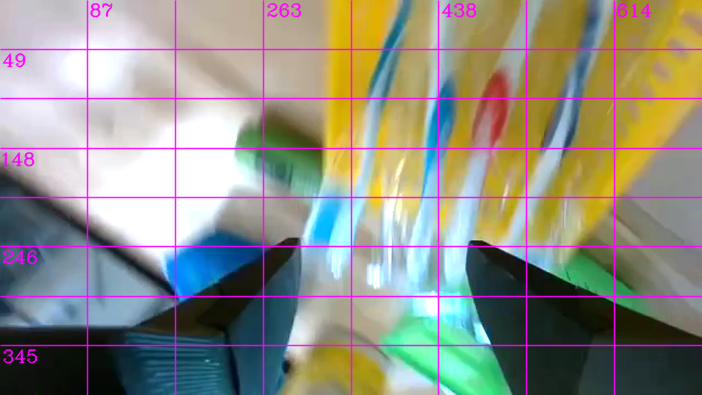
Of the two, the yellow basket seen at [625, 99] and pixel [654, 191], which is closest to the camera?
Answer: yellow basket seen at [625, 99]
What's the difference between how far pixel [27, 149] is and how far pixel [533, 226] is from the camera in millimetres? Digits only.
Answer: 264
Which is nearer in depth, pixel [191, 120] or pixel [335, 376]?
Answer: pixel [191, 120]
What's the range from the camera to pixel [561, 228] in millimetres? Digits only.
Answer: 149
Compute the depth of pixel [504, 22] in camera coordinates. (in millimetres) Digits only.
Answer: 129
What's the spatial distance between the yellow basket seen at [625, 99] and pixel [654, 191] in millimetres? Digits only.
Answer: 75
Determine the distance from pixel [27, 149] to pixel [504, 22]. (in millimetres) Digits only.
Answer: 523
